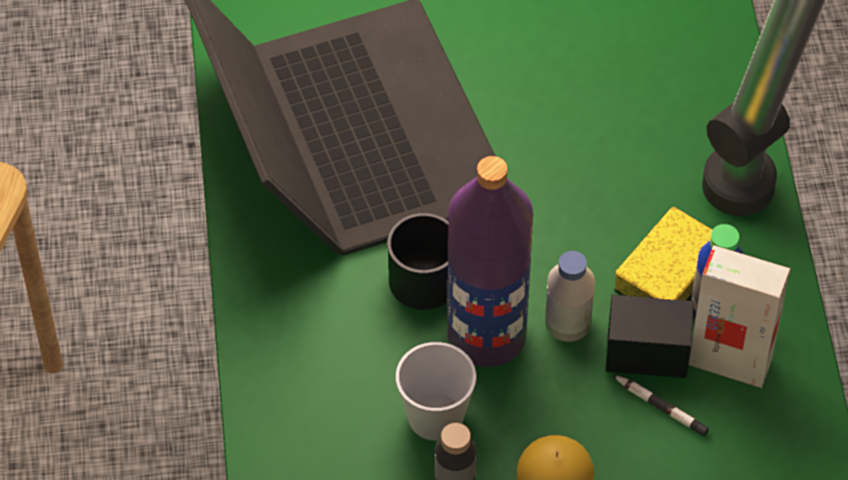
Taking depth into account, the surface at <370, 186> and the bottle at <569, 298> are 0.30 meters apart.
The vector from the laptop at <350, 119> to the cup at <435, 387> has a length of 0.38 meters.
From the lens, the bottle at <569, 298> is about 2.84 meters away.
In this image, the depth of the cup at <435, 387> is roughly 2.86 meters.
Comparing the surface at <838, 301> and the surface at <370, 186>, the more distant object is the surface at <838, 301>.
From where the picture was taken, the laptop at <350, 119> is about 3.07 meters away.
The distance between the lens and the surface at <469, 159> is 3.04 meters.
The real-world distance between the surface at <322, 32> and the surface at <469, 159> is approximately 0.26 meters.
